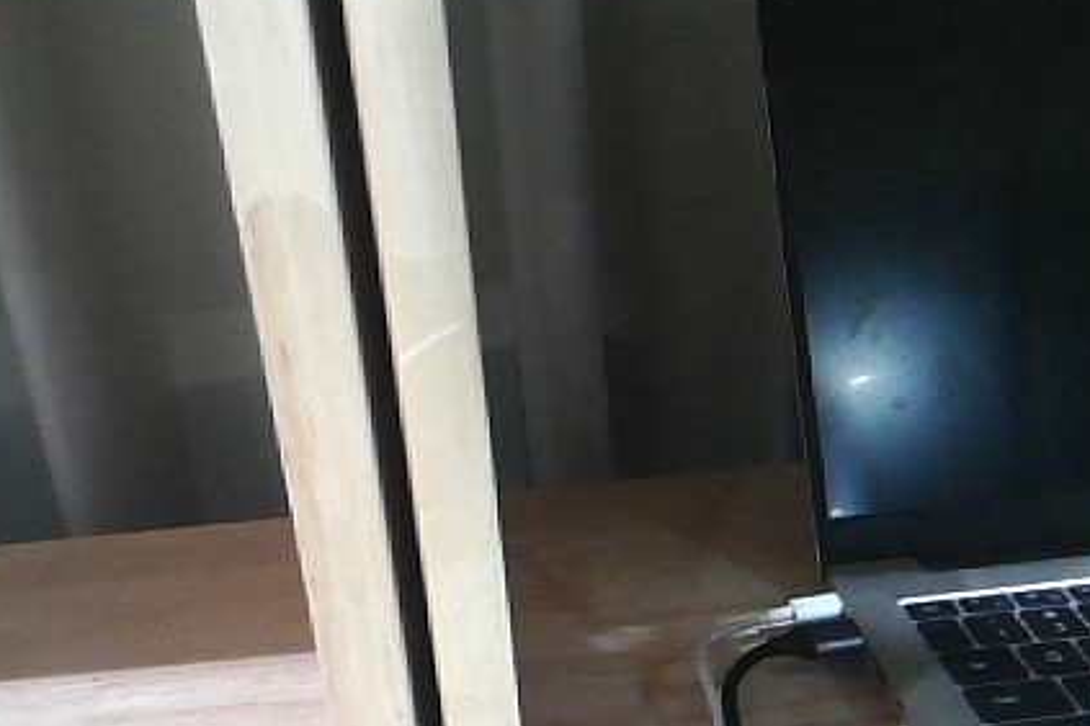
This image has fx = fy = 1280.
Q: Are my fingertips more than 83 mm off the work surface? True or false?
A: true
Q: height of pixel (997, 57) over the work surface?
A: 179 mm
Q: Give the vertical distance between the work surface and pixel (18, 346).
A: 86 mm
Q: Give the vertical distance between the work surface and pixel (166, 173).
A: 159 mm
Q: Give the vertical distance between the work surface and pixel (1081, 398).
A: 63 mm
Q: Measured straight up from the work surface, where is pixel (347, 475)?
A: 156 mm
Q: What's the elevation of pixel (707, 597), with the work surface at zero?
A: 0 mm
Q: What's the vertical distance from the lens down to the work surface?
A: 235 mm
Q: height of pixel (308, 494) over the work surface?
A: 153 mm
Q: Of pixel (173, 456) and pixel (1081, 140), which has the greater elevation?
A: pixel (1081, 140)
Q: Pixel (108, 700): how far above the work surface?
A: 0 mm
